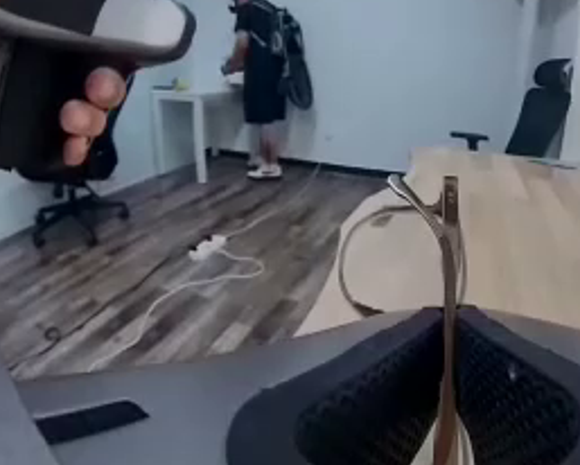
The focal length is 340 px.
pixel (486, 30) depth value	2.02 m
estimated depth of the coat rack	Coat rack not found
